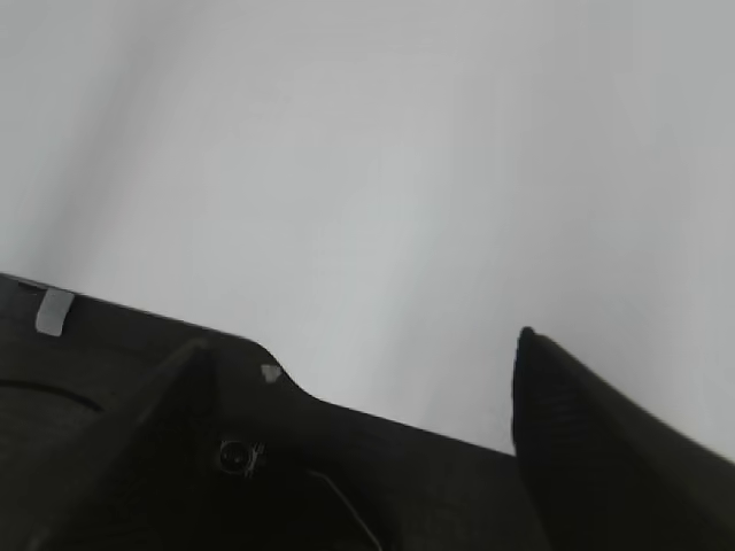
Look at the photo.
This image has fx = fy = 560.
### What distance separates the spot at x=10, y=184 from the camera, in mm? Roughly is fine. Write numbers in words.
Four hundred twenty-three millimetres

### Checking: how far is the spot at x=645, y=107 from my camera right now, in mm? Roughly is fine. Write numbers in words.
Four hundred two millimetres

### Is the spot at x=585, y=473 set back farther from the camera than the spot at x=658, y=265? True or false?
False

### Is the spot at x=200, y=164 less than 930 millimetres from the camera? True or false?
True

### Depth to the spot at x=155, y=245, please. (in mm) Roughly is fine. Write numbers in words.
Three hundred ninety-nine millimetres

